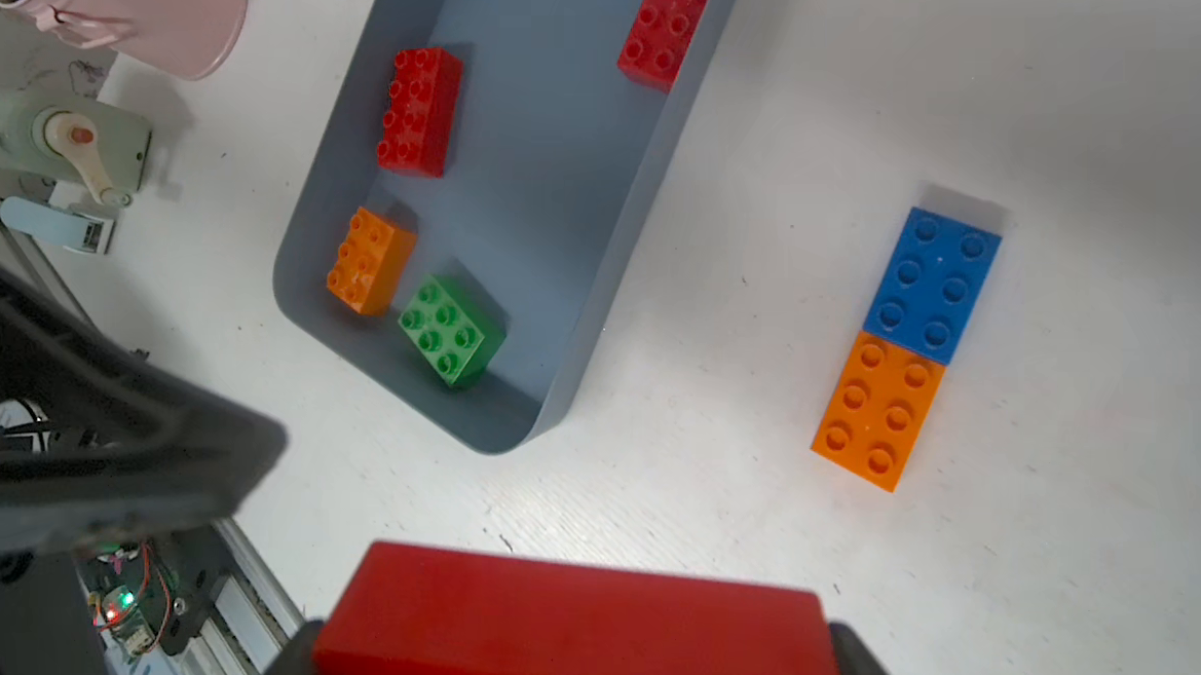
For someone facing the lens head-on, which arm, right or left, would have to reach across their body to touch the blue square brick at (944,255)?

right

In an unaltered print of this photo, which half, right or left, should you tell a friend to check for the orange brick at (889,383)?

right

